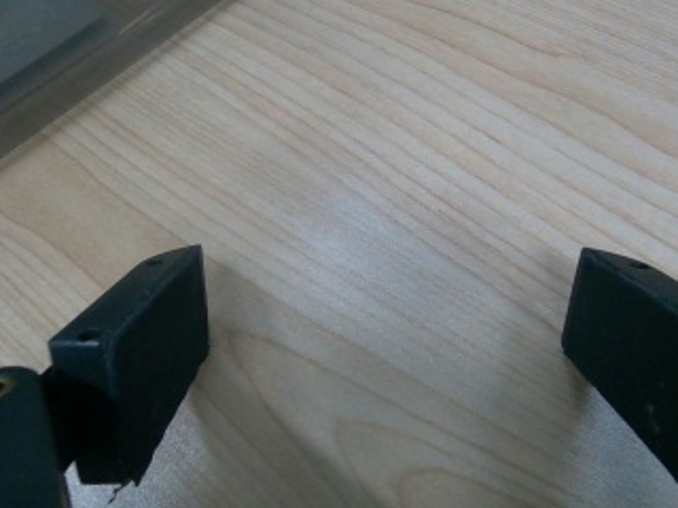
### Measure how far the surface at (30, 221) and the surface at (613, 183) are from each other.
0.152m

### Measure how far the surface at (433, 193) and the surface at (217, 119) are from each other.
0.065m

### Measure how far the surface at (268, 460) and the surface at (469, 60) are from each other.
0.127m

### Is the surface at (268, 460) nearer the camera than the surface at (433, 193), or is it the reverse?
the surface at (268, 460)

### From where the camera sits, does the surface at (469, 60) lie nearer than the surface at (30, 221)?
no

### Checking: how far is the surface at (613, 183) from my camera right now?
0.121m

